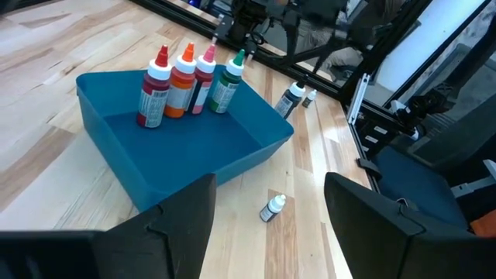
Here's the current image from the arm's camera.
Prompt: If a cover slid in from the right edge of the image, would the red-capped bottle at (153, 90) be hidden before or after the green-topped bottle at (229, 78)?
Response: After

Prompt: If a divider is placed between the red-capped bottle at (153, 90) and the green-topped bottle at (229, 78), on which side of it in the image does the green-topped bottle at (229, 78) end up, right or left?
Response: Right

